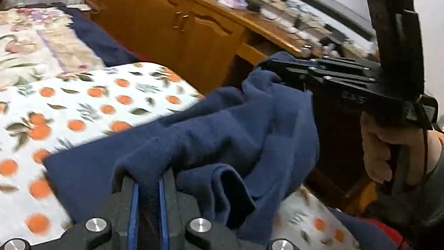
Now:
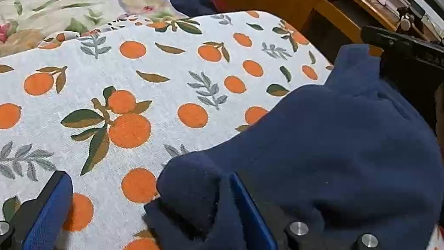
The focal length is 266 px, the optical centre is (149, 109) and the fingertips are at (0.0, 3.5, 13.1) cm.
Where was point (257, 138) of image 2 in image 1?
[117, 138]
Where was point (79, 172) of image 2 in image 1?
[12, 150]
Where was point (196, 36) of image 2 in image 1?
[88, 82]
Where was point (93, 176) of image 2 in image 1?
[19, 152]
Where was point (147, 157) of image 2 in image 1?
[47, 144]
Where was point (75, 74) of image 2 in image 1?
[13, 105]
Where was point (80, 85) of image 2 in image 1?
[16, 111]
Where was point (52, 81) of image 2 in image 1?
[1, 109]
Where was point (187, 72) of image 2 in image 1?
[78, 103]
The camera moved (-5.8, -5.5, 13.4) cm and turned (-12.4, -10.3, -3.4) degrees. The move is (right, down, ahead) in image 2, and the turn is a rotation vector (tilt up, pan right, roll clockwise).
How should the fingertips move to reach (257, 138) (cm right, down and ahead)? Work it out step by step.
Same point in image 1: (117, 138)
Lens distortion: too large to triangulate
Depth by eye ≈ 13.6 cm
Right of the camera ≈ 5.9 cm
Down from the camera ≈ 1.5 cm
From the fingertips = (right, down, depth) - fingertips = (5.9, 1.5, 13.6) - (0.0, 3.5, 13.1) = (5.9, -2.0, 0.5) cm
Between the fingers? no
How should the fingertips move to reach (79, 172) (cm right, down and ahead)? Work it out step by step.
Same point in image 1: (12, 150)
Lens distortion: large, but it mostly cancels out here
With the camera's turn undone = (12, 150) rotated by (12.4, 10.3, 3.4) degrees = (68, 85)
Parallax in y = 85 - 172 = -87 px
Pixels from centre = 85 - 109 = -24 px
Depth = (focal length · move down - pixels from centre · move ahead) / parallax = (266 · (-5.5) - (-24) · 13.4) / (-87) = (-1463 - (-321.6)) / (-87) = -1141.4 / (-87) = 13.1 cm
Right of the camera ≈ -3.6 cm
Down from the camera ≈ 3.2 cm
From the fingertips = (right, down, depth) - fingertips = (-3.6, 3.2, 13.1) - (0.0, 3.5, 13.1) = (-3.6, -0.3, 0.0) cm
Between the fingers? maybe
